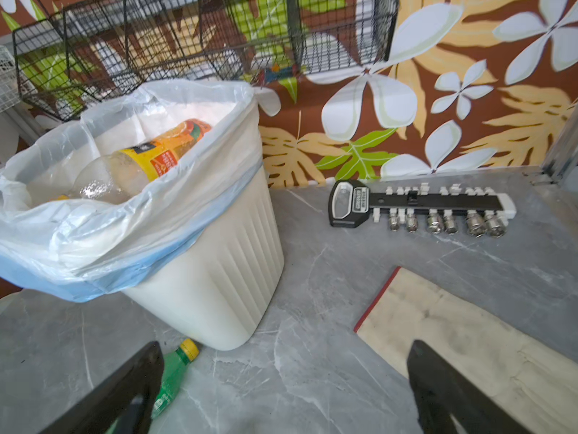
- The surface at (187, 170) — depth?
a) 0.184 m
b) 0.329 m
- a) 0.184 m
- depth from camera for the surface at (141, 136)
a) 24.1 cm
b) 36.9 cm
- b) 36.9 cm
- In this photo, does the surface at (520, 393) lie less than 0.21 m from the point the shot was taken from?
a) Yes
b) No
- b) No
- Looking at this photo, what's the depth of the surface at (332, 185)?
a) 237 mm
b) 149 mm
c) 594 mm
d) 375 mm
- c) 594 mm
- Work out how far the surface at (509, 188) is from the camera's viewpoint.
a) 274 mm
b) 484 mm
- b) 484 mm
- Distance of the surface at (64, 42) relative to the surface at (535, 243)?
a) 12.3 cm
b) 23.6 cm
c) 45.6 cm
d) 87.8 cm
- d) 87.8 cm
